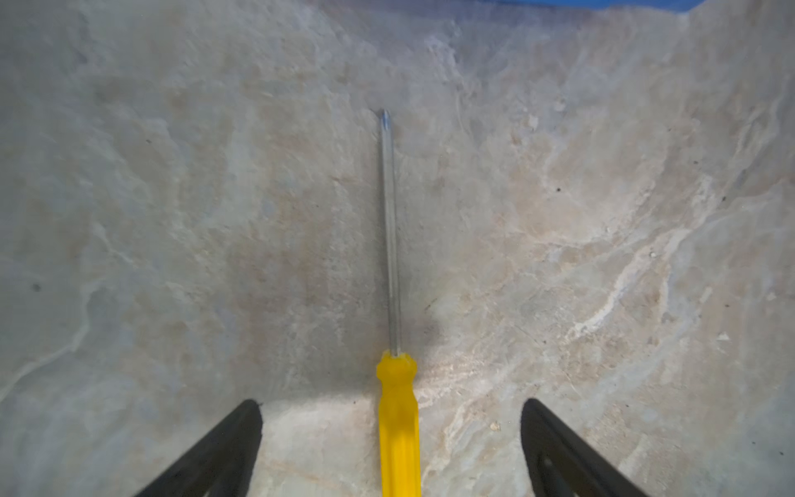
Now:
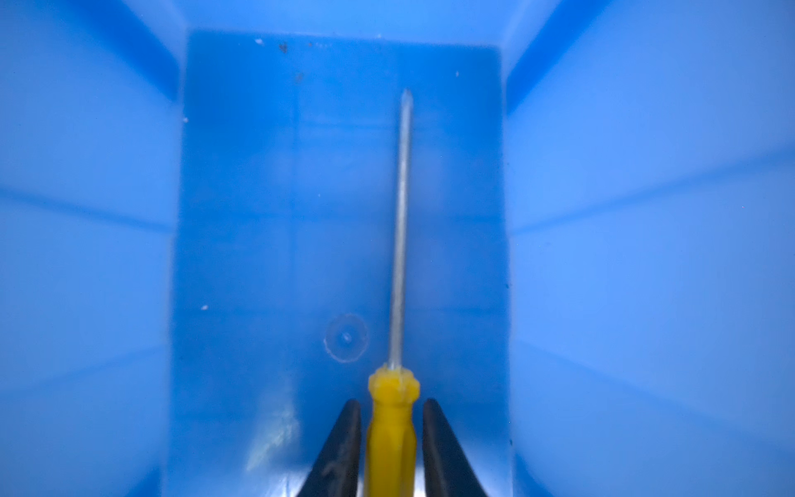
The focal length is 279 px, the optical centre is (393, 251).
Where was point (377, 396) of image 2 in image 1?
moved
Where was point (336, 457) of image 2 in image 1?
on the gripper
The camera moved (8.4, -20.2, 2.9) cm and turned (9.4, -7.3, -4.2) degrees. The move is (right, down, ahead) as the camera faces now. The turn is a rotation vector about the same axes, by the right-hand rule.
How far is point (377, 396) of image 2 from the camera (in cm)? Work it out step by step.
Match in image 1: it moved, so can't triangulate
Estimated depth ≈ 9.1 cm
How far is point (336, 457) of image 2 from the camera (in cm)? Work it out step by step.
Match in image 1: it moves with the camera, so can't triangulate
Estimated depth ≈ 6.8 cm
